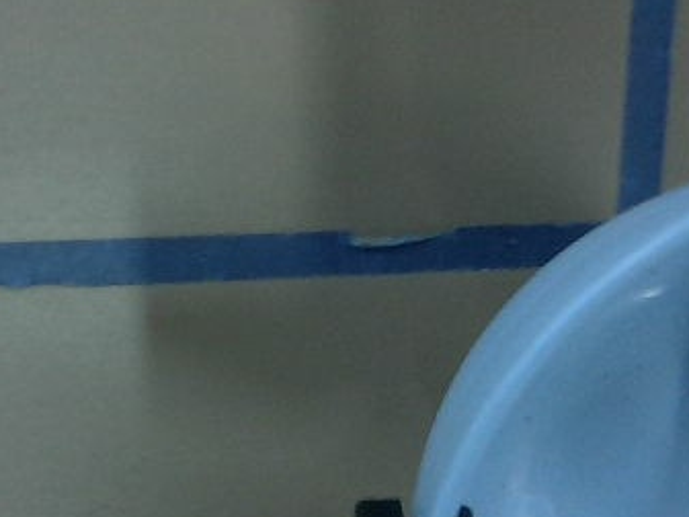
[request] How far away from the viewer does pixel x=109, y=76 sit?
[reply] 203 millimeters
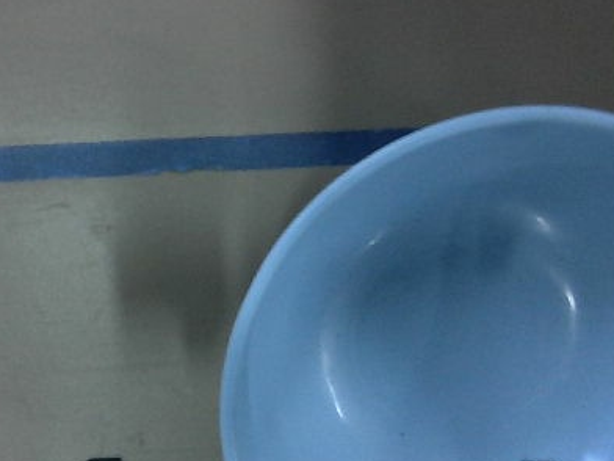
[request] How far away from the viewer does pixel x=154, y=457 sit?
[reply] 219 millimeters
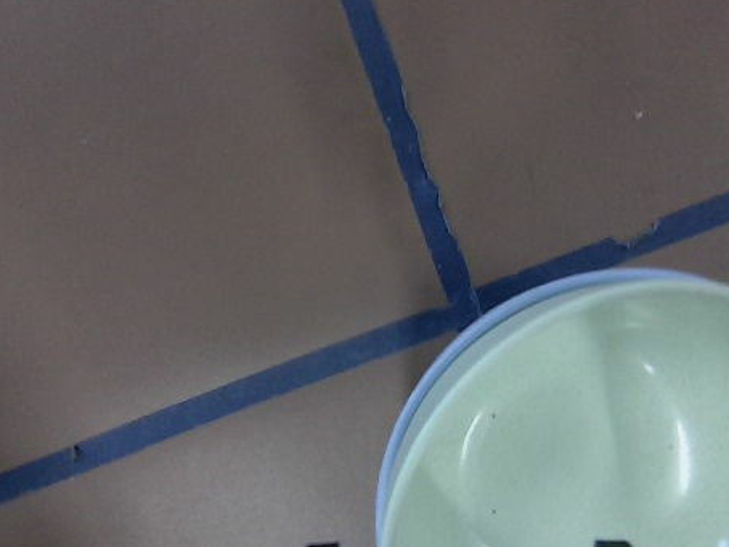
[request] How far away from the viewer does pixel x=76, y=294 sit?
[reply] 246 millimeters
